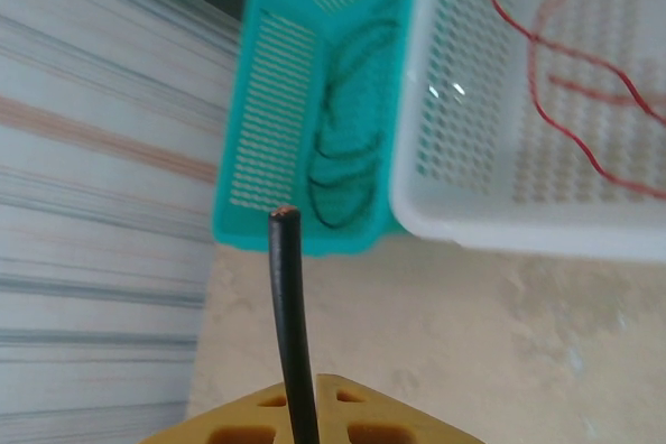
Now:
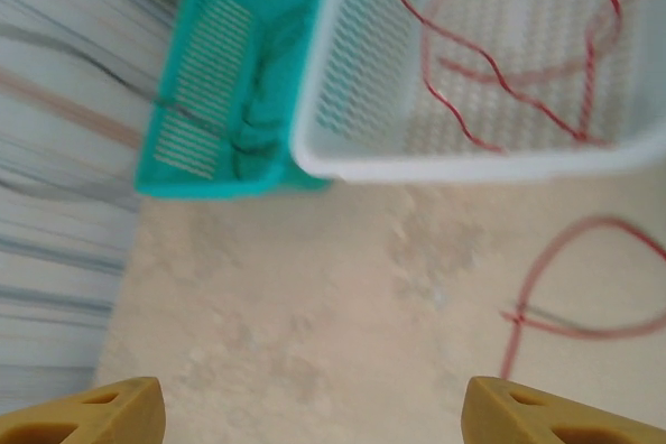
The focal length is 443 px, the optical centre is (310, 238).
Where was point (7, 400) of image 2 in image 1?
[108, 440]
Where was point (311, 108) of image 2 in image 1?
[410, 156]
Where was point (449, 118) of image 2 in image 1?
[569, 147]
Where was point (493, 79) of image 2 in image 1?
[628, 99]
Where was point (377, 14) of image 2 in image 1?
[472, 33]
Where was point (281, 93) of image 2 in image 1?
[357, 120]
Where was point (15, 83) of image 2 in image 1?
[87, 133]
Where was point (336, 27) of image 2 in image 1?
[429, 58]
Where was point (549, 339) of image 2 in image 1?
out of view
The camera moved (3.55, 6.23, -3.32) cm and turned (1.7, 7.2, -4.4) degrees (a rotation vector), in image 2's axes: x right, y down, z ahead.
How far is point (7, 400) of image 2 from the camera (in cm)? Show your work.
Same point in image 1: (108, 440)
Lens distortion: small
Without the rotation = (108, 440) rotated by (-1.7, -7.2, 4.4) degrees = (15, 452)
Disparity in y = 452 − 400 = 52 px
Pixels from centre = 452 − 238 = 214 px
Depth = (focal length × move down − pixels from centre × move ahead) / disparity = (443 × 6.23 − 214 × (-3.32)) / 52 = (2759.89 − (-710.48)) / 52 = 3470.37 / 52 = 66.7 cm
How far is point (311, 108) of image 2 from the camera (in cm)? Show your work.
Same point in image 1: (410, 156)
Lens distortion: small
Without the rotation = (410, 156) rotated by (-1.7, -7.2, 4.4) degrees = (358, 177)
Disparity in y = 177 − 108 = 69 px
Pixels from centre = 177 − 238 = -61 px
Depth = (focal length × move down − pixels from centre × move ahead) / disparity = (443 × 6.23 − (-61) × (-3.32)) / 69 = (2759.89 − 202.52) / 69 = 2557.37 / 69 = 37.1 cm
